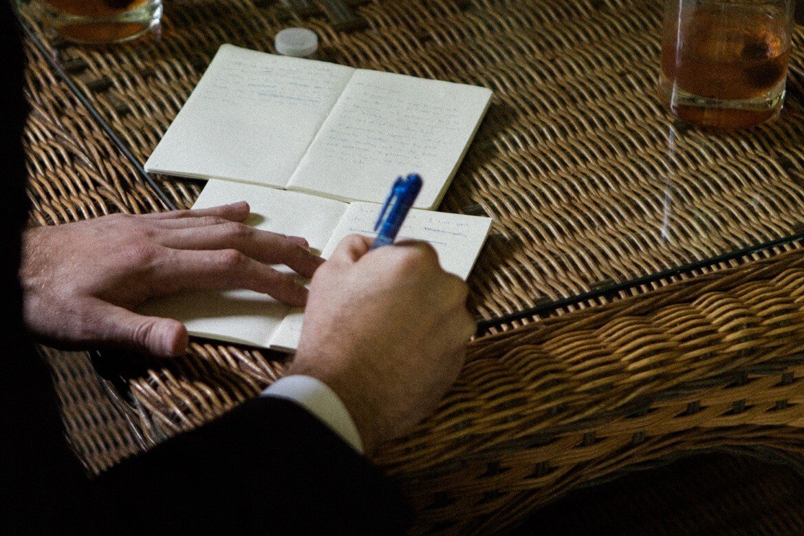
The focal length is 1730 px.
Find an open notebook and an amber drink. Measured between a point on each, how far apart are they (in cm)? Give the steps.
Open notebook: pixel (318, 232), depth ≈ 88.7 cm
Amber drink: pixel (728, 36), depth ≈ 93.4 cm
Difference across the image ≈ 24.4 cm
Depth difference = 93.4 - 88.7 = 4.7 cm
Total distance = sqrt(difference across the image^2 + depth difference^2) = sqrt(24.4^2 + 4.7^2) = 24.8 cm
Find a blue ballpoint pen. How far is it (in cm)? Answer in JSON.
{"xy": [396, 209], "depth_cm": 79.6}
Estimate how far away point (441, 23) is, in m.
1.040
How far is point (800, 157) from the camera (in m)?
0.927
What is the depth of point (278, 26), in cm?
104.2
